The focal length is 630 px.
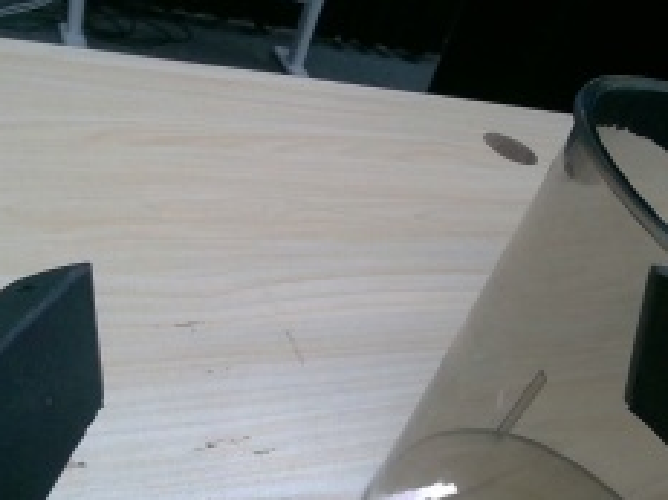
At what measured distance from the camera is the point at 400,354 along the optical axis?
0.30 m

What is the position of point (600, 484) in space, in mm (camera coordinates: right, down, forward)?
(52, 46, 124)

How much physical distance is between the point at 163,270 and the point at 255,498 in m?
0.12

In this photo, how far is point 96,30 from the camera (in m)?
2.03

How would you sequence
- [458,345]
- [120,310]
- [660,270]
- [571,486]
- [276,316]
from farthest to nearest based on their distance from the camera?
[276,316]
[120,310]
[458,345]
[571,486]
[660,270]

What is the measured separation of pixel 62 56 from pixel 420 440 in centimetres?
35.7

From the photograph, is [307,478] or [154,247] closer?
[307,478]

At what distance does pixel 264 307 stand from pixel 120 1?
7.469ft

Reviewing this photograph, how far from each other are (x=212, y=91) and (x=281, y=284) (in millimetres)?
194

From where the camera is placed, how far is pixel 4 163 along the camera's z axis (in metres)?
0.31

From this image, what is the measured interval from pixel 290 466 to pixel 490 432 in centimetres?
10.7

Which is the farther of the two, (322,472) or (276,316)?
(276,316)

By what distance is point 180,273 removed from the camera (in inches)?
11.43

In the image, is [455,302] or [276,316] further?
[455,302]

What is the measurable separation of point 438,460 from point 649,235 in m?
0.09

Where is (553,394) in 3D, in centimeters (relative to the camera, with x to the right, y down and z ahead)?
(4.5, 3.0, 13.0)

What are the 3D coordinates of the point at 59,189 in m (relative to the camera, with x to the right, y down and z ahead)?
(-0.137, -0.030, 0.306)

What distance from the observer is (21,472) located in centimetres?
7.2

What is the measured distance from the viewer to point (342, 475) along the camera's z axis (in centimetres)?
23.8

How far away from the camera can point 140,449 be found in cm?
21.6

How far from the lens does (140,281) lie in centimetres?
27.7

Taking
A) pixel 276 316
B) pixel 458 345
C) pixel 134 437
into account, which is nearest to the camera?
pixel 458 345

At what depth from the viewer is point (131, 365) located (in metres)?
0.24
